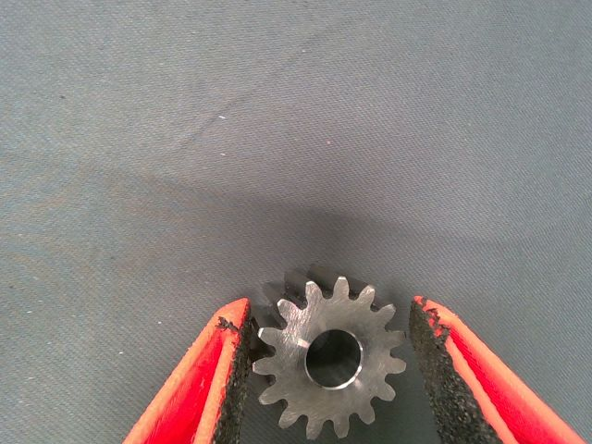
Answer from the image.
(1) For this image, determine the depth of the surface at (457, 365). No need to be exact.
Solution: About 7 centimetres
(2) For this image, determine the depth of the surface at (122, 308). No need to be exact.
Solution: About 11 centimetres
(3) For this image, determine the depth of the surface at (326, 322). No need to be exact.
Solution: About 9 centimetres
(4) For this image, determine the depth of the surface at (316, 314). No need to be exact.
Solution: About 9 centimetres
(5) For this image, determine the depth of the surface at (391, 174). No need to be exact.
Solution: About 13 centimetres
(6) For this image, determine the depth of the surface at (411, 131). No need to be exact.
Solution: About 13 centimetres
